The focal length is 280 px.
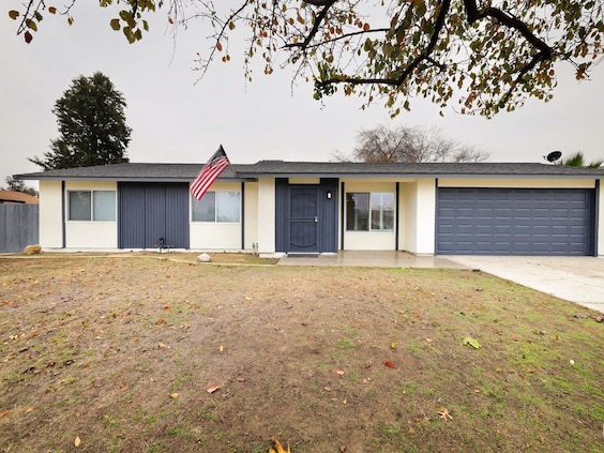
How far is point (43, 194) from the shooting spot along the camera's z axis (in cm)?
989

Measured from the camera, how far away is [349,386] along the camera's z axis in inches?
87.3

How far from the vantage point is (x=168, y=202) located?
33.1 feet

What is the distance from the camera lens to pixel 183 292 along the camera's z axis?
474 cm

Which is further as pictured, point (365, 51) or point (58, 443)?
point (365, 51)

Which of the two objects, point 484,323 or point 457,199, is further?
point 457,199

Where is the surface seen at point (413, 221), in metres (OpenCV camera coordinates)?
(3.84, -0.18, 9.59)

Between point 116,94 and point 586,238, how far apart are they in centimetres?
3741

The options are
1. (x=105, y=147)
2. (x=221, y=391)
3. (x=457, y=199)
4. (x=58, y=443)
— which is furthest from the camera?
(x=105, y=147)

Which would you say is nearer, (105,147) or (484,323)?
(484,323)

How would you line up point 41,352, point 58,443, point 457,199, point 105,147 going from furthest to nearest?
1. point 105,147
2. point 457,199
3. point 41,352
4. point 58,443

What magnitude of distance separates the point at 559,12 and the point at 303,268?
6.13 meters

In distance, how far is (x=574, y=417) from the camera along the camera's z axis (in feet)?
6.26

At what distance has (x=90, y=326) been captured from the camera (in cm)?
331

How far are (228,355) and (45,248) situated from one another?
1123 cm

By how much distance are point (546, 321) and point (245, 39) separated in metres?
5.51

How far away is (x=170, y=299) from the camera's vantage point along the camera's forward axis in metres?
4.35

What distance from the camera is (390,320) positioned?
351 centimetres

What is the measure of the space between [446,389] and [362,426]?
836 mm

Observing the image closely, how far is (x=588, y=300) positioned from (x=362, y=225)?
6.67 meters

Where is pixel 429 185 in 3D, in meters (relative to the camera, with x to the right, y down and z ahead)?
(4.24, -1.34, 9.26)

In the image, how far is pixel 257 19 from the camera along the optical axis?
3.84 m

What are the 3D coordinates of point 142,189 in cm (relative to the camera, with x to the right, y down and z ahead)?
(-572, -134, 1005)
